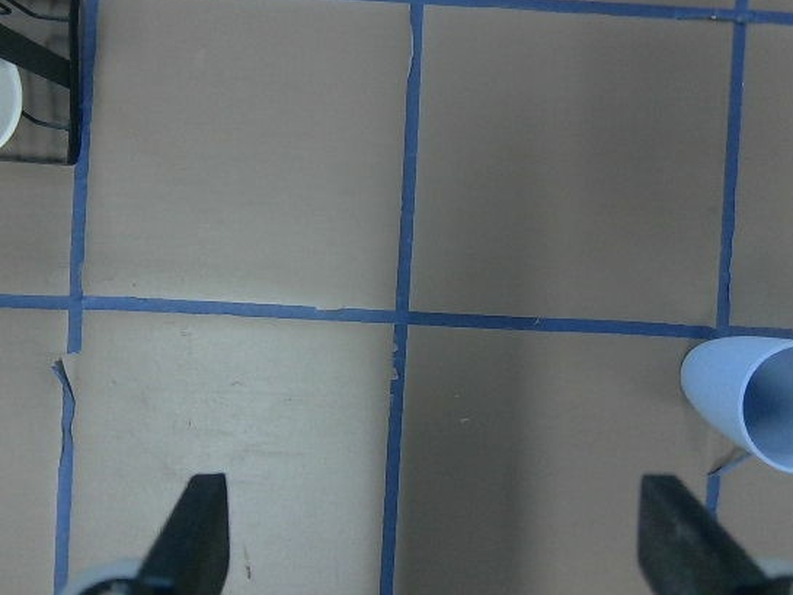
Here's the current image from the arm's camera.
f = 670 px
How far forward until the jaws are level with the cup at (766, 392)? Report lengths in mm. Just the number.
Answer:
325
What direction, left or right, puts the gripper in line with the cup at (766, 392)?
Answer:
right
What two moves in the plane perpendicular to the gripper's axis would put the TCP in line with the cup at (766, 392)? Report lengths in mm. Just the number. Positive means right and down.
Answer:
[269, 84]
